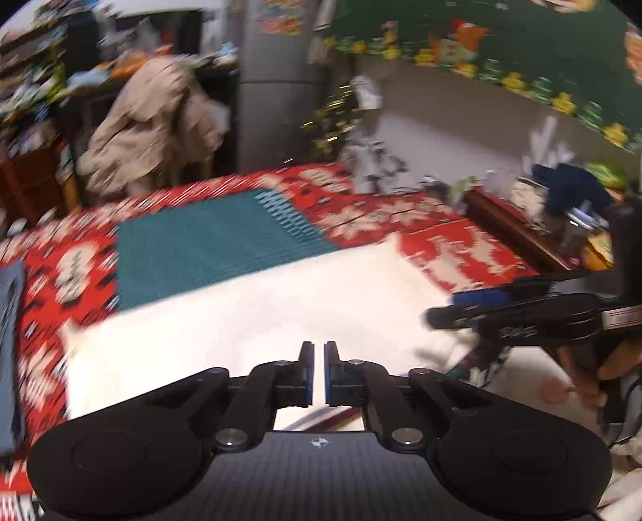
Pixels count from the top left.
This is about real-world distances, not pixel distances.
| Euclidean distance the point at (130, 330) to the point at (188, 361) | 7.6 centimeters |
| farther from viewpoint the point at (283, 303) vs the point at (134, 87) | the point at (134, 87) |
| the point at (459, 229) or the point at (130, 330) in front | the point at (130, 330) |
